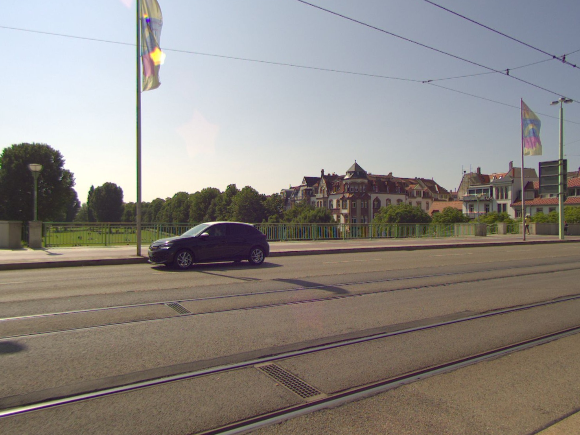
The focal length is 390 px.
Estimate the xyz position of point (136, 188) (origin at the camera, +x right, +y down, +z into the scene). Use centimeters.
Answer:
(-570, -101, 1397)

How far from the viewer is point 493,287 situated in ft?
26.1

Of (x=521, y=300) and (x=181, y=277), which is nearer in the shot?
(x=521, y=300)

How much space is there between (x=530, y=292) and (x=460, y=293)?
1389 millimetres

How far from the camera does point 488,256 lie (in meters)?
15.4

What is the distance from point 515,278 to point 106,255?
1201 cm

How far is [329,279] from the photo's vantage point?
27.7 feet

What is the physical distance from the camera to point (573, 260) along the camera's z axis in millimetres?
13283

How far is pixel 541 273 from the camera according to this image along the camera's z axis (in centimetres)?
1011

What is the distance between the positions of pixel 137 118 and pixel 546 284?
13288mm

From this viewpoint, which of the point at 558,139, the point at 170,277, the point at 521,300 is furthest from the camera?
the point at 558,139

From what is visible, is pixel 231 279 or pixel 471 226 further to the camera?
pixel 471 226

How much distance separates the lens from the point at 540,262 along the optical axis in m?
12.7

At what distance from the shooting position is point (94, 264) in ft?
38.5

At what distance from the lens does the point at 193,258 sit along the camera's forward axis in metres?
11.8

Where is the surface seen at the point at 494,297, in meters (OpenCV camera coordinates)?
(3.57, 1.34, 7.04)

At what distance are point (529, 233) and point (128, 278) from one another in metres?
34.0

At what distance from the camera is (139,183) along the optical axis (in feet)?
46.2

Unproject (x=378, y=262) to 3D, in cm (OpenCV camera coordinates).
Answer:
(285, 140, 1279)

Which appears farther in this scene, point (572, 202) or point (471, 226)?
point (572, 202)

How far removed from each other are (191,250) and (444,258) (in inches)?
349

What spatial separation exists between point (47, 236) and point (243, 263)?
32.8 feet

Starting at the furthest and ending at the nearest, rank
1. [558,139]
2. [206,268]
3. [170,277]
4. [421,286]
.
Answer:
[558,139] → [206,268] → [170,277] → [421,286]
